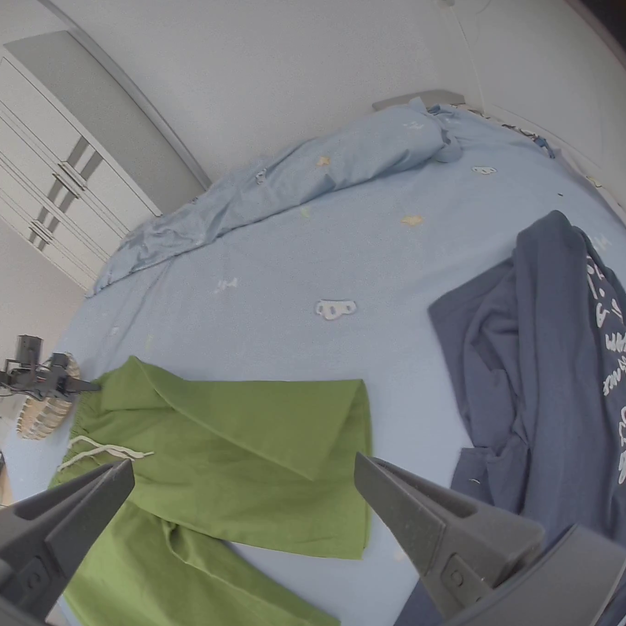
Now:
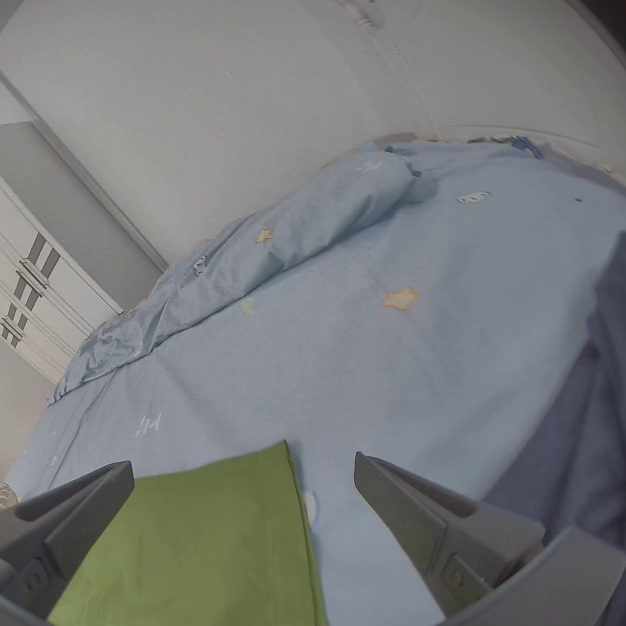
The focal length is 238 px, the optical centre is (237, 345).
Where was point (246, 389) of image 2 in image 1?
[308, 258]
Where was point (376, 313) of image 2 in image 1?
[395, 225]
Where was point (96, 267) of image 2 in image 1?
[138, 171]
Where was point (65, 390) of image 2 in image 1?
[108, 281]
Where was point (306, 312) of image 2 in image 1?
[351, 219]
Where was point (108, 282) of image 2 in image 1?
[149, 186]
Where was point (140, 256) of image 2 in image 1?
[178, 164]
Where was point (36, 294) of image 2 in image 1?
[71, 196]
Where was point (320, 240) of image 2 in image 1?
[366, 173]
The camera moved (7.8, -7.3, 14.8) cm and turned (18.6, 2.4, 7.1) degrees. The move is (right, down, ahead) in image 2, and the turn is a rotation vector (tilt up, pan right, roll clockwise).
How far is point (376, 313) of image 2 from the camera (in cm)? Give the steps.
In image 1: (395, 225)
Lens distortion: too large to triangulate
Depth by eye ≈ 19.9 cm
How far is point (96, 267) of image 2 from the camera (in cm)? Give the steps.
In image 1: (138, 171)
Lens distortion: too large to triangulate
Depth by eye ≈ 115.9 cm
